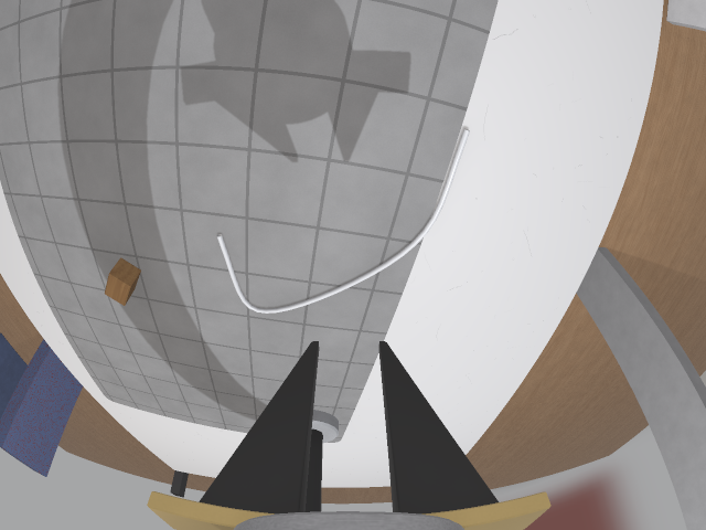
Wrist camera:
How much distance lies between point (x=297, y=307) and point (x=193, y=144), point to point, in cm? About 16.8 cm.
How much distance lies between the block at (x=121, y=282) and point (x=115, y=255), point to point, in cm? About 3.4 cm.
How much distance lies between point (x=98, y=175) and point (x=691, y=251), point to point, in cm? About 223.0 cm.
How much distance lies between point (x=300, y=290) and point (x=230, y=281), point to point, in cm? About 6.5 cm.
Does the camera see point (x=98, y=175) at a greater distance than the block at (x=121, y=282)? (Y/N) N.
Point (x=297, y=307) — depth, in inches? That's 11.9 in.
